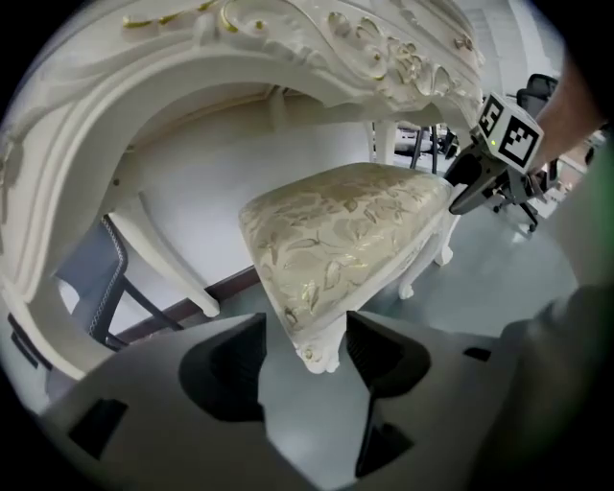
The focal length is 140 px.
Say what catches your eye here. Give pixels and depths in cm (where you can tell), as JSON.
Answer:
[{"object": "blue-grey chair", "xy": [96, 289]}, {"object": "gold floral cushion", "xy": [344, 229], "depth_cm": 12.2}]

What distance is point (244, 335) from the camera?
0.202 feet

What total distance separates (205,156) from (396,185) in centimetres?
48.0

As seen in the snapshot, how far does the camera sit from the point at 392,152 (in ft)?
1.623

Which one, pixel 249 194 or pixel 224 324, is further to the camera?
pixel 249 194

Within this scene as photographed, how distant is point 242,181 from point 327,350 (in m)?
0.488

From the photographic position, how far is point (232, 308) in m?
0.548

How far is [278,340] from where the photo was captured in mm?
421

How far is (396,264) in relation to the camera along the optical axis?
0.127m

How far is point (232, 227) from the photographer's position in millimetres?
475

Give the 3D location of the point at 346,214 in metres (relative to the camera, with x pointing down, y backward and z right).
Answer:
(-0.031, -0.136, 0.039)

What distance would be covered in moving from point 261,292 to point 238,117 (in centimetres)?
63.8

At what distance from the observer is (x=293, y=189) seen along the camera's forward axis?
0.230 m

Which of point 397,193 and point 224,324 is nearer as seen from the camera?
point 224,324

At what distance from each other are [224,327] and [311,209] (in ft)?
0.444

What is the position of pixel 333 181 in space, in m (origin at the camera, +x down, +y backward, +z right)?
(-0.104, -0.220, 0.043)

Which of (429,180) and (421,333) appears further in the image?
(429,180)

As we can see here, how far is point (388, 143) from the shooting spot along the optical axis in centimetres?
46.8
